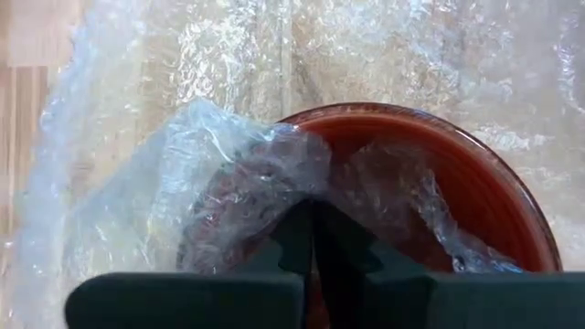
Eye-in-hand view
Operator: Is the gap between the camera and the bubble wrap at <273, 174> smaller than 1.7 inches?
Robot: no
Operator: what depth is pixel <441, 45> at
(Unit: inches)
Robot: 6.4 inches
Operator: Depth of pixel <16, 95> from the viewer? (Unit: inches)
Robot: 6.8 inches
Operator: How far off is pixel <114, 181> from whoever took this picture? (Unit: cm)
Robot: 16.3 centimetres
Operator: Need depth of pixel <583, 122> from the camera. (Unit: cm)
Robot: 15.8 centimetres
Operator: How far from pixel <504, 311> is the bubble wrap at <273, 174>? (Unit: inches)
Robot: 2.9 inches
